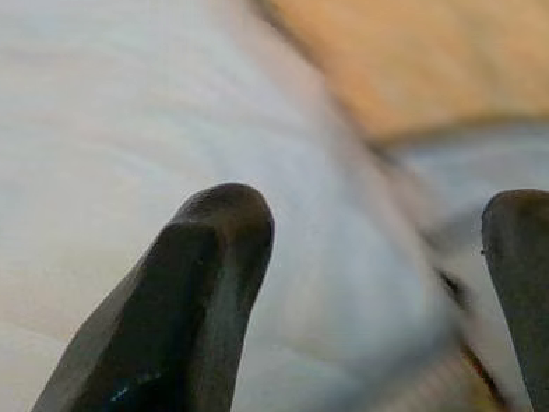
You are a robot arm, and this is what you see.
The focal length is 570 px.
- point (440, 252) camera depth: 25.5 cm.
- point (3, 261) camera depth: 21.9 cm.
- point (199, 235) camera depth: 8.1 cm.
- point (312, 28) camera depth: 29.1 cm.
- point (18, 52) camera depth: 29.1 cm.
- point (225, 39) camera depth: 29.0 cm.
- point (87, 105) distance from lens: 26.4 cm.
